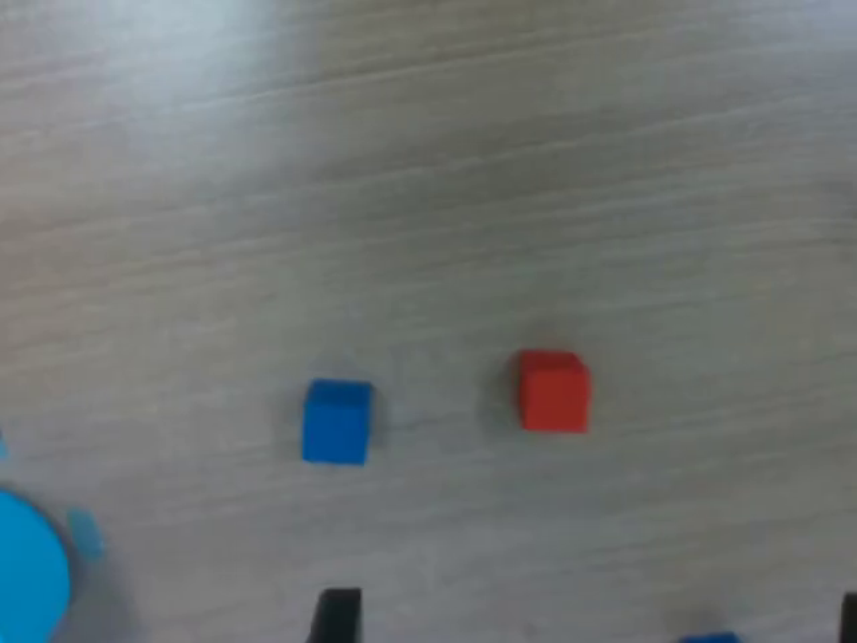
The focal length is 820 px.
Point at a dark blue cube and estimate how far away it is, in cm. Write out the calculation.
Position in the image: (338, 407)
Edge pixels: (334, 464), (339, 381)
Span in the image = √((339 - 334)² + (464 - 381)²) = 83 px
Actual span ≈ 3.5 cm
Depth = focal length · actual span / span in the image = 820 · 3.5 / 83 = 34.6 cm
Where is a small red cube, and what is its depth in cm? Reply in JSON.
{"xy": [555, 391], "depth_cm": 31.9}
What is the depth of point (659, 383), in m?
0.348
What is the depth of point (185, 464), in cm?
35.3
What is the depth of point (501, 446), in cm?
35.4
